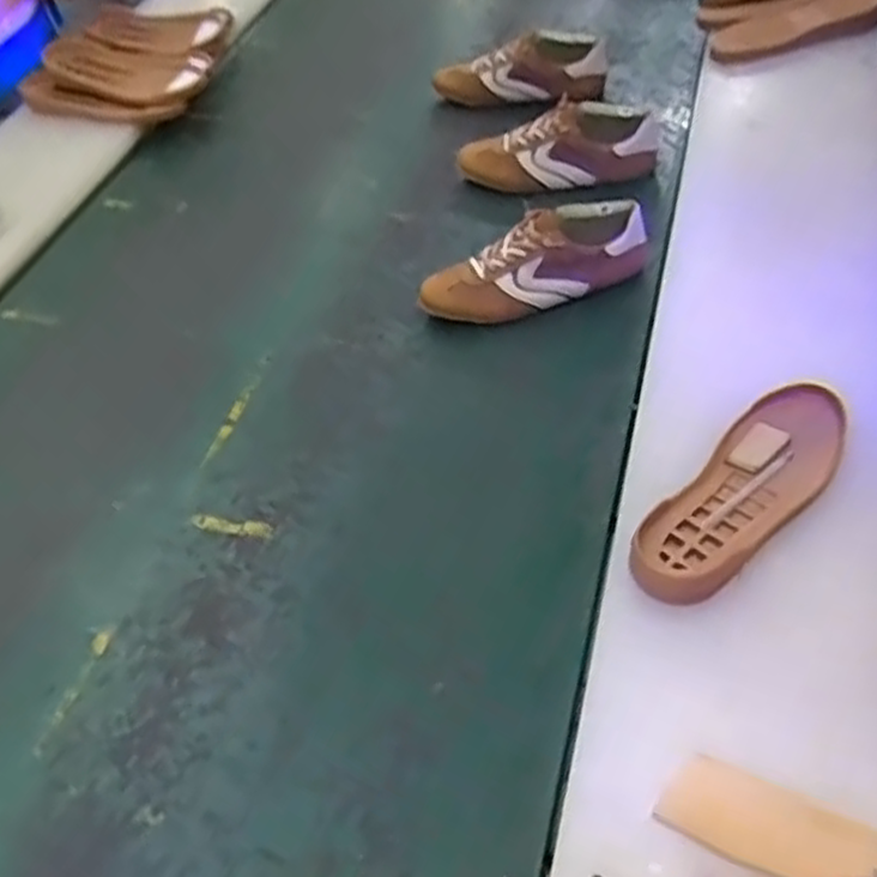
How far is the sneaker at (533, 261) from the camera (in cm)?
103.3
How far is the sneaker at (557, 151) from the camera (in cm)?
121.4
